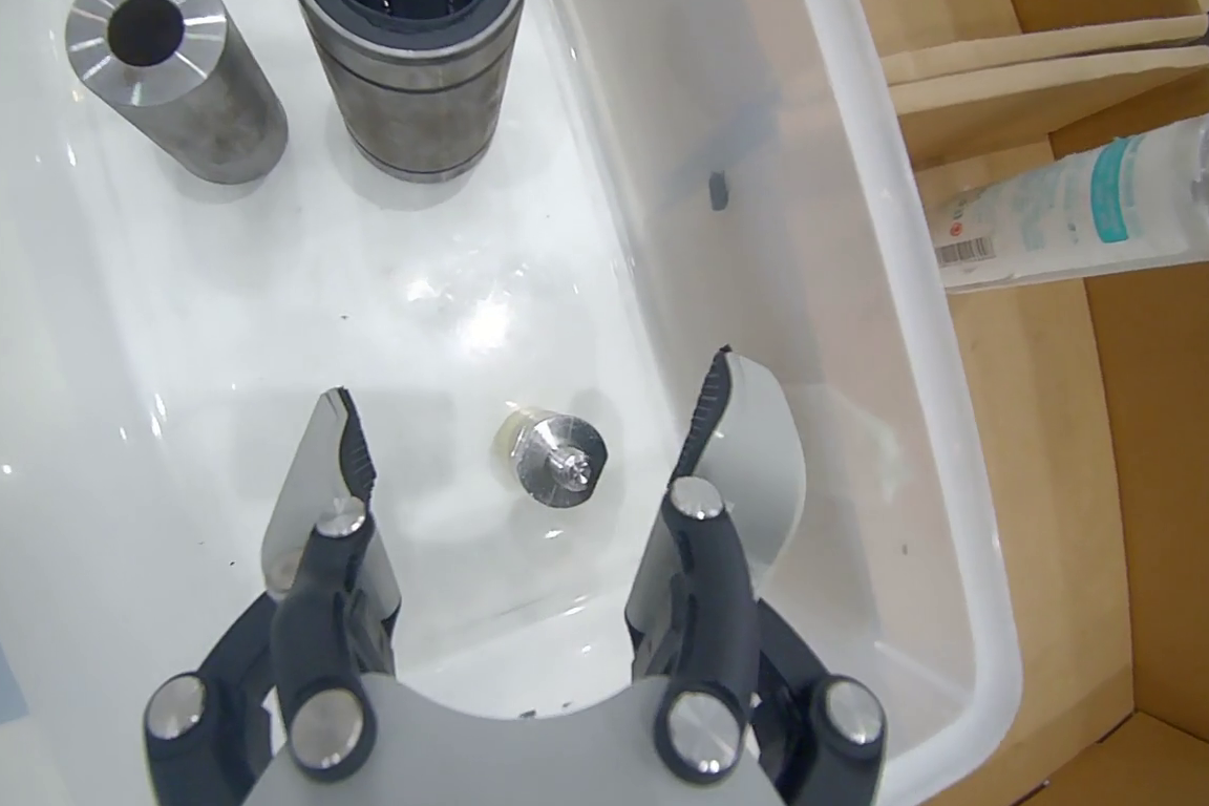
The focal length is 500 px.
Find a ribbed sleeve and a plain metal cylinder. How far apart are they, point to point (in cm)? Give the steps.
Ribbed sleeve: pixel (409, 28), depth ≈ 10.3 cm
Plain metal cylinder: pixel (171, 77), depth ≈ 11.2 cm
Offset across the image ≈ 5.9 cm
Depth offset = 11.2 − 10.3 = 0.9 cm
Straight-line distance = √(offset across the image² + depth offset²) = √(5.9² + 0.9²) = 6.0 cm
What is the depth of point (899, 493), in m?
0.10
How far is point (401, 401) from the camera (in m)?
0.17
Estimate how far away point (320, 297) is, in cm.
16.7
